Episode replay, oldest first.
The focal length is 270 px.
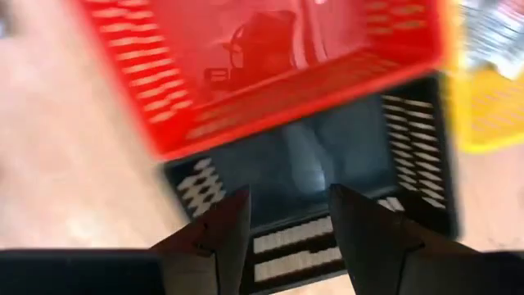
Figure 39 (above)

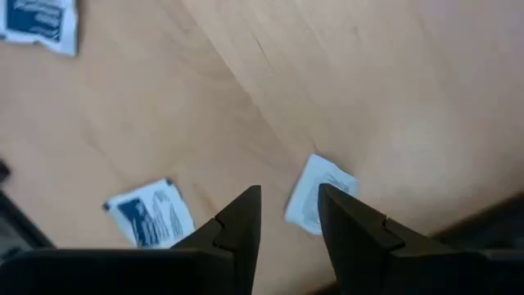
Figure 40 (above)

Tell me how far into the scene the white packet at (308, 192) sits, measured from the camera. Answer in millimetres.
166 mm.
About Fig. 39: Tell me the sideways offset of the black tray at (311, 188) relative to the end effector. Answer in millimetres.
Right 27 mm.
